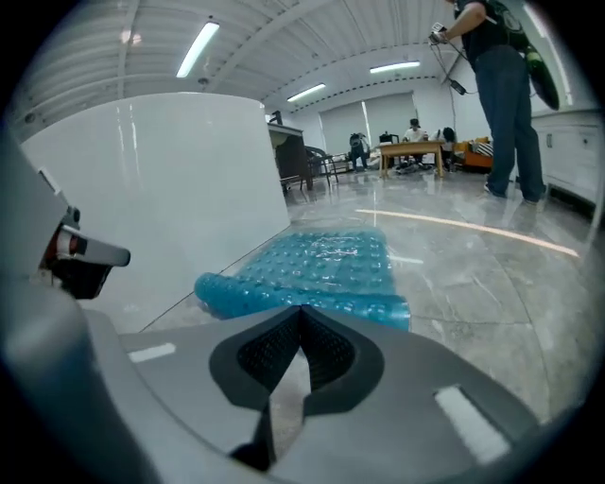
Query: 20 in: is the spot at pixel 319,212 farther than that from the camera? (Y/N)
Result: Y
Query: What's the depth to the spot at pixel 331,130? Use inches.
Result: 178.9
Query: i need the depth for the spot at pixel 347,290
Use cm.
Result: 25.4
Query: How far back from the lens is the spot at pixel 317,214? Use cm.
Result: 76.6
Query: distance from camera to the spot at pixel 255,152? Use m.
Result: 0.486
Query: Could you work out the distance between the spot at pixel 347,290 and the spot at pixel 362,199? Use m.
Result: 0.740
